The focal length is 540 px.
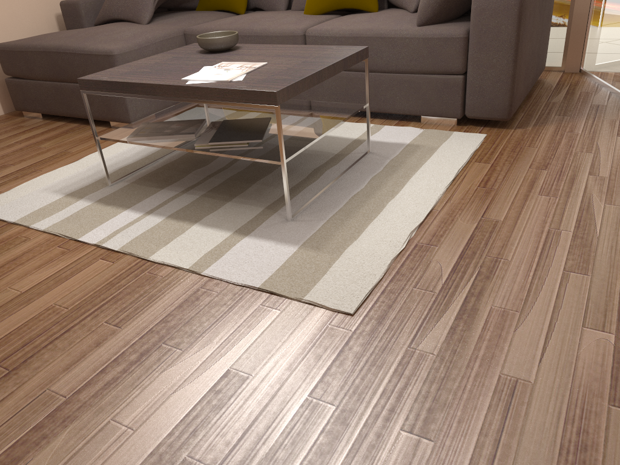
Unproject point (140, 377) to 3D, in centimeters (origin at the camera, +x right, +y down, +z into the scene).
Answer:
(-48, 41, 153)

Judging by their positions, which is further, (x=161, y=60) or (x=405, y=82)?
(x=405, y=82)

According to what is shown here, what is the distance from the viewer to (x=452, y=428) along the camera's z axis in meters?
1.29

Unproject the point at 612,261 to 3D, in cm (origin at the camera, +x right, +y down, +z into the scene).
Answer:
(104, 10, 185)

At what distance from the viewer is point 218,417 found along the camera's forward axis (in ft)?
4.52

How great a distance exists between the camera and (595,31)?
12.3ft

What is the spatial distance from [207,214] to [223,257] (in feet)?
1.27

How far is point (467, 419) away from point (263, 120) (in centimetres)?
176

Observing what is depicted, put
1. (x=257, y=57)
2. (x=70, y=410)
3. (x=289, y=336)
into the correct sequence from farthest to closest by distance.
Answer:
(x=257, y=57), (x=289, y=336), (x=70, y=410)

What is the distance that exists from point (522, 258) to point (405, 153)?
43.6 inches

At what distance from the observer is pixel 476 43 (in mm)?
2908

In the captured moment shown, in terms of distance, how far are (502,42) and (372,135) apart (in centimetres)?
84

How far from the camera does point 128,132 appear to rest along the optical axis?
8.82 feet

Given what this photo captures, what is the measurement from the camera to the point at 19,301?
6.30ft

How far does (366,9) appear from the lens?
3.65m

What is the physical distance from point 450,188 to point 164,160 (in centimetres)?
159

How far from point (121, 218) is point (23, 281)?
516 millimetres

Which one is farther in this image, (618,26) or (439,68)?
(618,26)

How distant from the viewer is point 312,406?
54.5 inches

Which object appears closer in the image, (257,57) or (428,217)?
(428,217)

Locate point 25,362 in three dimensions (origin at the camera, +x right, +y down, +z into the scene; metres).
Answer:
(-0.86, 0.39, 1.62)

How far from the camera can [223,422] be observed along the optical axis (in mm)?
1360

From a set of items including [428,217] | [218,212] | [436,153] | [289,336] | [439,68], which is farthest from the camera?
[439,68]
